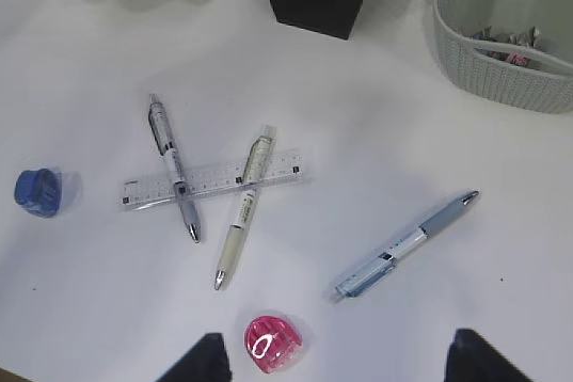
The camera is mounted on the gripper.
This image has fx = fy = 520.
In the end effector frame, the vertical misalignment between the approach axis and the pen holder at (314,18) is 5.5 centimetres up.
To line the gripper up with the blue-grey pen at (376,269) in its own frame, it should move 3.8 centimetres right and 12.2 centimetres down.
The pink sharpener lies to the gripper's left.
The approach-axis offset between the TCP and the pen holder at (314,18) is 40.6 centimetres.
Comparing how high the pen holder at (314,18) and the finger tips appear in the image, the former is higher.
